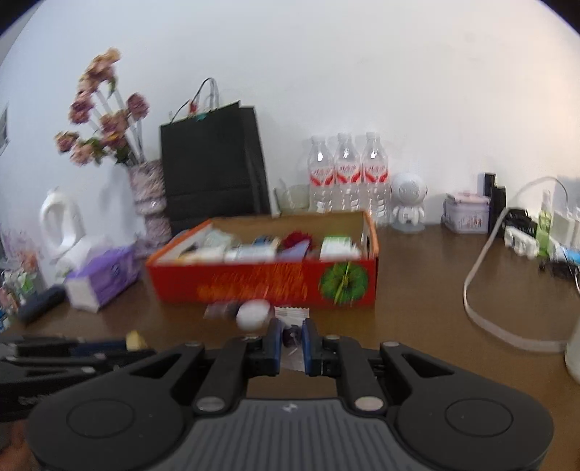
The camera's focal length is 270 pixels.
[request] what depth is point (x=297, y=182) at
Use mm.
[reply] 666 mm
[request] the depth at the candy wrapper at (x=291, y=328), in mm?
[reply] 130 mm
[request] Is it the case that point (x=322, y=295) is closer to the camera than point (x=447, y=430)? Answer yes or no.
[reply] No
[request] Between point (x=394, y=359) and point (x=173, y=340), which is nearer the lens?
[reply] Point (x=394, y=359)
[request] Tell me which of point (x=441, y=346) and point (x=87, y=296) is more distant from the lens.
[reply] Point (x=87, y=296)
